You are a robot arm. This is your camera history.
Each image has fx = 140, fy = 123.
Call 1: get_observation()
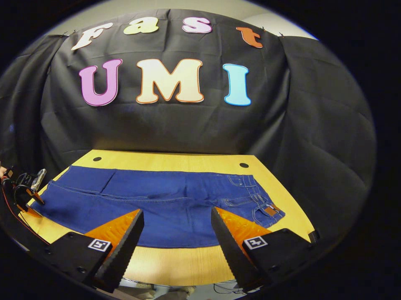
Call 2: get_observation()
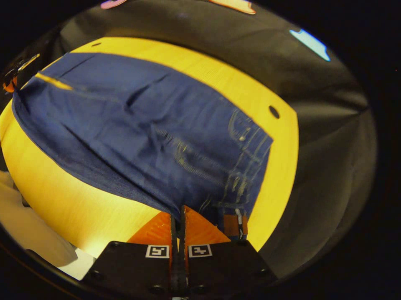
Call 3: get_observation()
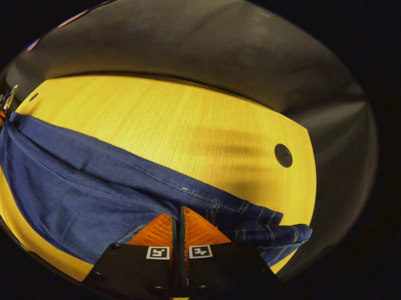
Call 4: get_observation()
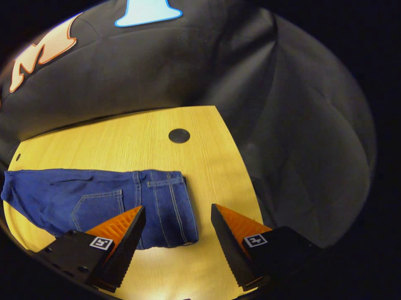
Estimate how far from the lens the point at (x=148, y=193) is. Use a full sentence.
From the lens, the point at (x=148, y=193) is about 20.0 cm away.
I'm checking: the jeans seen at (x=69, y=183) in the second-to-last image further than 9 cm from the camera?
Yes
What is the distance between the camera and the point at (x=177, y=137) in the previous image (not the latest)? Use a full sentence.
From where the picture was taken, the point at (x=177, y=137) in the previous image (not the latest) is about 20.1 cm away.
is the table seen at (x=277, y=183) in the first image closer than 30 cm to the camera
No
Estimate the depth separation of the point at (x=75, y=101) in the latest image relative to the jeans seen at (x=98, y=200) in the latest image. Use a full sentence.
The point at (x=75, y=101) in the latest image is more remote from the camera than the jeans seen at (x=98, y=200) in the latest image by 4.6 cm.
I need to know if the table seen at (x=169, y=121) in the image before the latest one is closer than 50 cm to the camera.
Yes
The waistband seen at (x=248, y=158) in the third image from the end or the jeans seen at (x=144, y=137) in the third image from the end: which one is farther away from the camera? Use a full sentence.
Comparing the waistband seen at (x=248, y=158) in the third image from the end with the jeans seen at (x=144, y=137) in the third image from the end, the object at greater depth is the waistband.
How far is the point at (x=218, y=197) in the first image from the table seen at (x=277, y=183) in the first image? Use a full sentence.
The point at (x=218, y=197) in the first image and the table seen at (x=277, y=183) in the first image are 33.2 cm apart.
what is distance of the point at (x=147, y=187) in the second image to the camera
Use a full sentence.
Looking through the camera, the point at (x=147, y=187) in the second image is about 18.8 cm away.
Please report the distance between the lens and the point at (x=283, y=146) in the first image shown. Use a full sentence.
The point at (x=283, y=146) in the first image shown sits 89.5 cm from the camera.
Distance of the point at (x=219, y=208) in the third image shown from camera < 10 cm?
No
